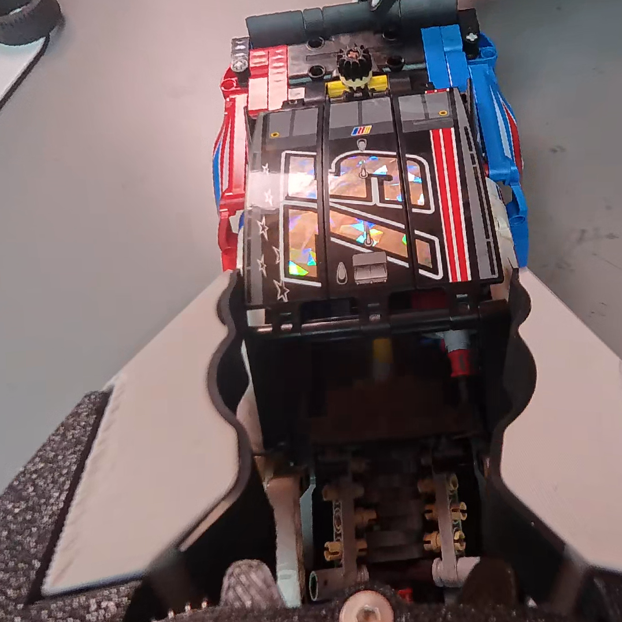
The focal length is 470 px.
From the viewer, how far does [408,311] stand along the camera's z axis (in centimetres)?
12.4

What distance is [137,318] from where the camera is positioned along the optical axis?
22.3 centimetres

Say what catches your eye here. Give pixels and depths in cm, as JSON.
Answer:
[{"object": "grey table", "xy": [71, 247], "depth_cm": 24.7}, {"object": "black spoiler bar", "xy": [353, 15], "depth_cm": 19.2}, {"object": "black gear", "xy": [358, 65], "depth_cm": 17.0}, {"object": "brick-built model car", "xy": [371, 187], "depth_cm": 14.1}]

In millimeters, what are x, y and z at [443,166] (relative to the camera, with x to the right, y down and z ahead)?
(42, -44, 139)

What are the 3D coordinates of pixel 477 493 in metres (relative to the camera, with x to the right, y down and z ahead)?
(0.054, 0.059, 0.140)

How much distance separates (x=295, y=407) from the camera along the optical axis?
142 mm

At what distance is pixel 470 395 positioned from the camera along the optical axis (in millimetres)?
136

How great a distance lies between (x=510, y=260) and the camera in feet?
0.437

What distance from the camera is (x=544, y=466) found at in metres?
0.068

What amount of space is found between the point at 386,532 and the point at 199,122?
223 mm

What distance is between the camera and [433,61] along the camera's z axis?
178 millimetres

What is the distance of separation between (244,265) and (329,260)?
0.96 inches

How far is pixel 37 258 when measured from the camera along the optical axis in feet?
0.813
